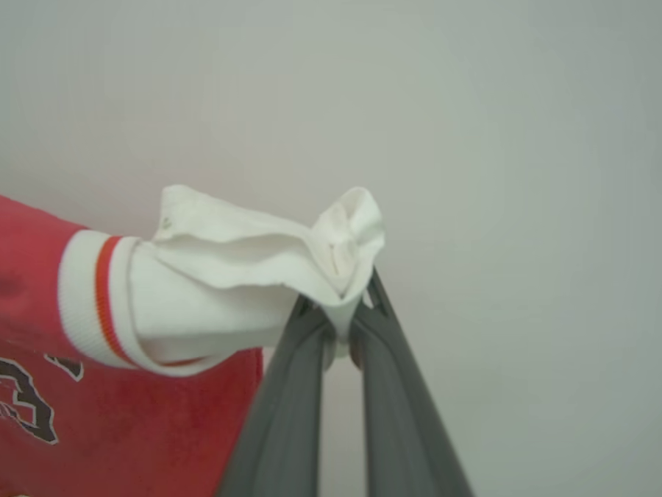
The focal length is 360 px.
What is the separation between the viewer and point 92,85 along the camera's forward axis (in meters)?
0.292

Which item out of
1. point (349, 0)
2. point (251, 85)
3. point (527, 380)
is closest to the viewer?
point (349, 0)

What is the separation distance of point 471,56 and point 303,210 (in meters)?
0.167

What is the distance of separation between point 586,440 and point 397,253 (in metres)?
0.248

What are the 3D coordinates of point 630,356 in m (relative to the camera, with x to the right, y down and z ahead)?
(0.250, 0.091, 0.289)

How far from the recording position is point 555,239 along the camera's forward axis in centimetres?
27.2

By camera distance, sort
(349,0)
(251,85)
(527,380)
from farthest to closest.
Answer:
1. (527,380)
2. (251,85)
3. (349,0)

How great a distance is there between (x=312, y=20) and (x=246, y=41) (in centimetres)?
5.2

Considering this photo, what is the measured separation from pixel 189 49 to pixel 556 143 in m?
0.285

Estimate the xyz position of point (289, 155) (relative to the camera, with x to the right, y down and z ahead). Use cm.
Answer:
(-3.3, -7.4, 28.4)

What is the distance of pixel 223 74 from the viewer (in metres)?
0.275

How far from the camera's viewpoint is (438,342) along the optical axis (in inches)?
12.13

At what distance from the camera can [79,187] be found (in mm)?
319

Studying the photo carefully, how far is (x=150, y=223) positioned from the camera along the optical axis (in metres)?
0.317

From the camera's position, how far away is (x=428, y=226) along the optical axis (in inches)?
11.14

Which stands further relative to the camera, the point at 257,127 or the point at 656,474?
the point at 656,474

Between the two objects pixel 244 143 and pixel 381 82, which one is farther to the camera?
pixel 244 143

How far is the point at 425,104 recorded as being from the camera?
0.260 metres

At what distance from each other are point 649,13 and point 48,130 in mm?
462

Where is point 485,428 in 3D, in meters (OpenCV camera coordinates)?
(0.141, 0.166, 0.327)

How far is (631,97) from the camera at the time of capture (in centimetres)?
23.4

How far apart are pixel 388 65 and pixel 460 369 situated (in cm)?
25.5

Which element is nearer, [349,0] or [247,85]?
[349,0]
